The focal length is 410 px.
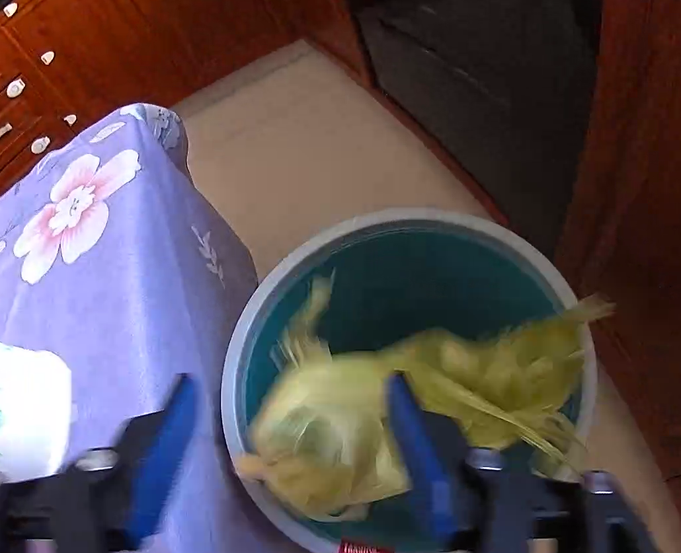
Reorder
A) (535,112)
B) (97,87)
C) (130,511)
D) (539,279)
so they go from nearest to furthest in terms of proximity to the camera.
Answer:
(130,511), (539,279), (535,112), (97,87)

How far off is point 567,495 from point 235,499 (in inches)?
8.72

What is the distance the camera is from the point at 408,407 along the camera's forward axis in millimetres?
98

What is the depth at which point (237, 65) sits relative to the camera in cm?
119.0

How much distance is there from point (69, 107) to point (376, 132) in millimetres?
969

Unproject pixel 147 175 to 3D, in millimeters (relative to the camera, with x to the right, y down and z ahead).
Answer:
(-177, -95, 338)

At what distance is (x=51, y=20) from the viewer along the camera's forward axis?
0.777 metres

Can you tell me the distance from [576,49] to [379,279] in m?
0.284

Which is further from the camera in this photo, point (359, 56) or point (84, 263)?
point (359, 56)

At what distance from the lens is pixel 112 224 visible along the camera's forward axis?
29.3 centimetres

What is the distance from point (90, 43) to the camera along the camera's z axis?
89.8 cm

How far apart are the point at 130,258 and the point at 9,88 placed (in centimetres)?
118.5

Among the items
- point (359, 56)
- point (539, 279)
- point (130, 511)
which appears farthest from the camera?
point (359, 56)

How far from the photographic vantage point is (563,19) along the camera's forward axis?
27.1cm

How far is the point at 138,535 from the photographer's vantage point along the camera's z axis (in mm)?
57

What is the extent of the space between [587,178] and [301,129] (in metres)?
0.820

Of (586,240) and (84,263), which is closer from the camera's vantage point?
(84,263)

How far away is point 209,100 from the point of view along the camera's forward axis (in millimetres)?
1234

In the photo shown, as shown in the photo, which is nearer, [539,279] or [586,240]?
[539,279]

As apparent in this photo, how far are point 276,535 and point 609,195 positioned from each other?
435 millimetres

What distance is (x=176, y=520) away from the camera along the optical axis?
165 millimetres

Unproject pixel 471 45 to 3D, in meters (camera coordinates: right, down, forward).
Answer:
(0.176, -0.295, 0.444)

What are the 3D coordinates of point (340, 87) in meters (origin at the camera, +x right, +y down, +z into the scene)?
(0.010, -0.548, 1.093)
